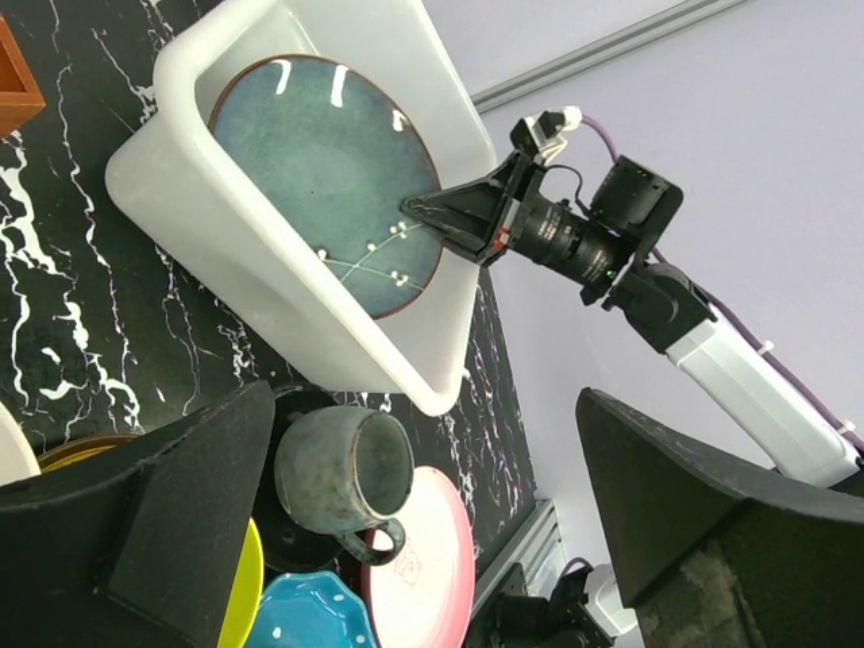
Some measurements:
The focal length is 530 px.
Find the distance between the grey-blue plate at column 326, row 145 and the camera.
42.4 cm

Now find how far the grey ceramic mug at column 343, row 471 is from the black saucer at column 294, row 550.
9.3 cm

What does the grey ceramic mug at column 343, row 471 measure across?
10.4 cm

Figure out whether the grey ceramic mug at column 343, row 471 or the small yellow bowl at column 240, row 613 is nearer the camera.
The small yellow bowl

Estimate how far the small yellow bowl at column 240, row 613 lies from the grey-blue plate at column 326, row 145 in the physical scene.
33.9 cm

